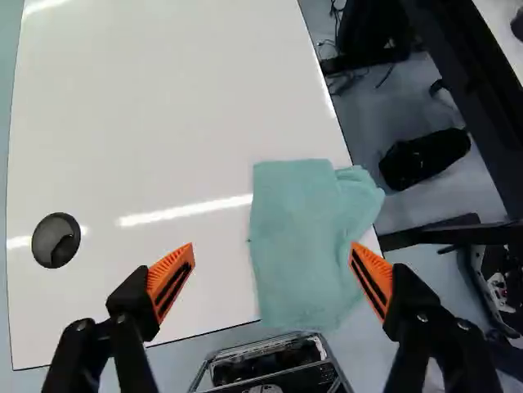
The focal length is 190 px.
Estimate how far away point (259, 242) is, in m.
0.288
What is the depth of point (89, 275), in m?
0.299
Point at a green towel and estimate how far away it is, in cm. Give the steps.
Pixel: (299, 237)
Edges: (308, 330), (320, 159)
Span in the image = sqrt((320 - 308)**2 + (330 - 159)**2) = 171 px
Real span ~ 24.5 cm
Depth = focal length * real span / span in the image = 190 * 24.5 / 171 = 27.2 cm
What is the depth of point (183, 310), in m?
0.288
